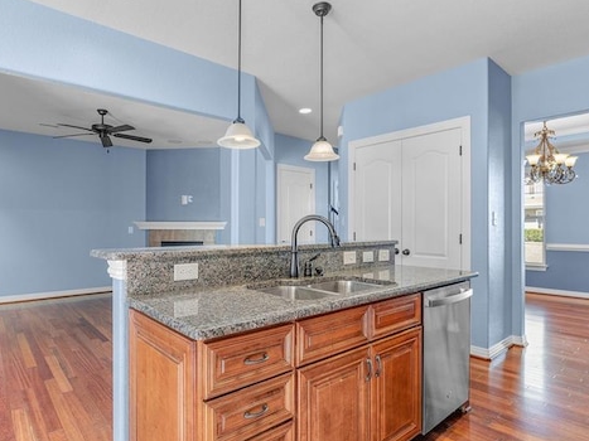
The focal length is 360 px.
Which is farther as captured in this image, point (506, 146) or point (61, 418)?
point (506, 146)

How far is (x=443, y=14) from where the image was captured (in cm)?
283

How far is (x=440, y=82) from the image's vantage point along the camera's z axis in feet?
12.6

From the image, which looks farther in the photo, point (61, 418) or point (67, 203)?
point (67, 203)

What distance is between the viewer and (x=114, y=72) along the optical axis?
285 centimetres

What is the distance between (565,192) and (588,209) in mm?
401

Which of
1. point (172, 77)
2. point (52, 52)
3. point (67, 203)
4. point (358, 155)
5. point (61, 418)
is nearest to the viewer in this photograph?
point (61, 418)

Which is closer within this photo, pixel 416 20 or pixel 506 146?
pixel 416 20

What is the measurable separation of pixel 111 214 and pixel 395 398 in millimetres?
5630

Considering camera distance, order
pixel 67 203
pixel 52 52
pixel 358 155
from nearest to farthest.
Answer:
pixel 52 52 → pixel 358 155 → pixel 67 203

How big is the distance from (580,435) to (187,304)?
2360 millimetres

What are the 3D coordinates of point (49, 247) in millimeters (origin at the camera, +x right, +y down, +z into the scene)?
(-3827, 425, 5355)

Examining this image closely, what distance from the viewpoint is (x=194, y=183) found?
6260 millimetres

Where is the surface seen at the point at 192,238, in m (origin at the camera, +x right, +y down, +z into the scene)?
(-1.79, 0.32, 6.18)

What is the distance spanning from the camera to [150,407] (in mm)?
1352

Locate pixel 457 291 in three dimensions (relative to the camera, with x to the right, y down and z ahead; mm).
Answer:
(952, 424, 2230)

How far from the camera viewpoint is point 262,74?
12.5ft

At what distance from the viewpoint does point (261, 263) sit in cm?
202

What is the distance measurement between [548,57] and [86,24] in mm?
4001

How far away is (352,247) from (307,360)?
1.34 metres

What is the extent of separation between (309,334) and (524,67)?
12.2 feet

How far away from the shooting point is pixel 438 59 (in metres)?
3.56

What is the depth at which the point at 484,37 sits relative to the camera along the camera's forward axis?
3.17 meters
